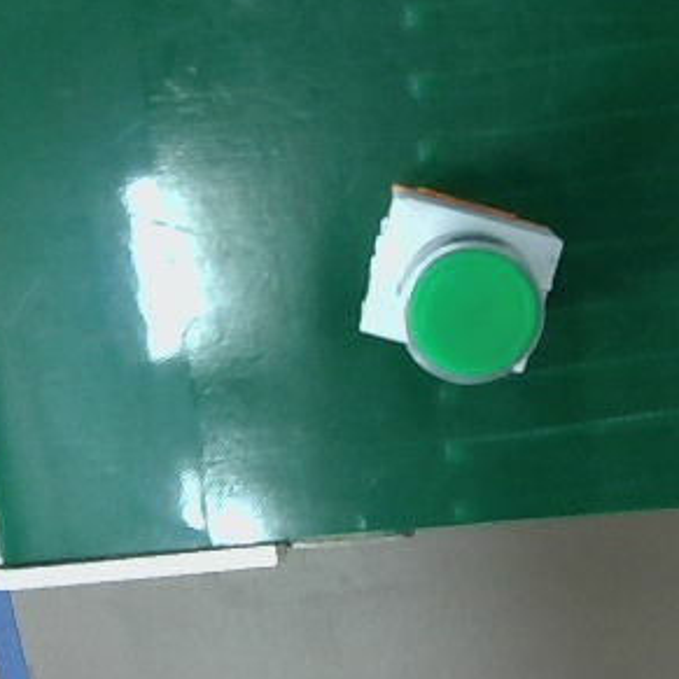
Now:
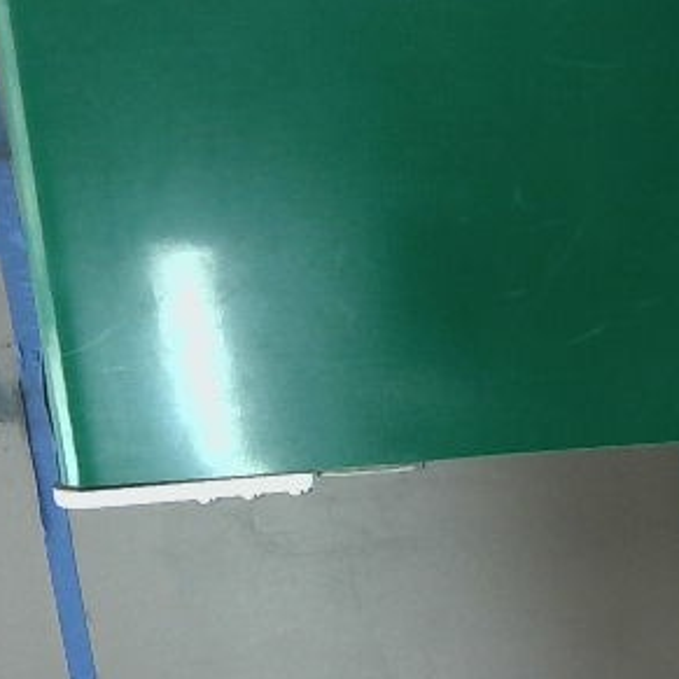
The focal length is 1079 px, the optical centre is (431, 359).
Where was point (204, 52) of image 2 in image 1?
[136, 41]
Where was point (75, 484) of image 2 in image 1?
out of view
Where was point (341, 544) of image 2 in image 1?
[318, 593]
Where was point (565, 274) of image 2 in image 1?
[583, 310]
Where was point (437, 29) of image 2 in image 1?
[427, 11]
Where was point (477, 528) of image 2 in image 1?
[472, 573]
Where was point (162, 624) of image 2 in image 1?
out of view
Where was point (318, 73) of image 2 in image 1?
[279, 67]
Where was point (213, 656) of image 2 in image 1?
out of view
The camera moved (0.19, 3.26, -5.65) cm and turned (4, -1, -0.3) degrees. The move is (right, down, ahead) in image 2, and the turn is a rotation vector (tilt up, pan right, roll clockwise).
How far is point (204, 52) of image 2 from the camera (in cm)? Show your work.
In image 1: (136, 41)
Lens distortion: small
Without the rotation = (136, 41) rotated by (-4, 1, 0.3) degrees = (163, 121)
Disparity in y = 121 - 52 = 69 px
Pixels from centre = 121 - 359 = -238 px
Depth = (focal length * move down - pixels from centre * move ahead) / disparity = (1079 * 3.26 - (-238) * (-5.65)) / 69 = (3517.54 - 1344.7) / 69 = 2172.84 / 69 = 31.5 cm
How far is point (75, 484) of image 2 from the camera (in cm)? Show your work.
In image 1: out of view, so can't triangulate
Estimated depth ~ 33.3 cm
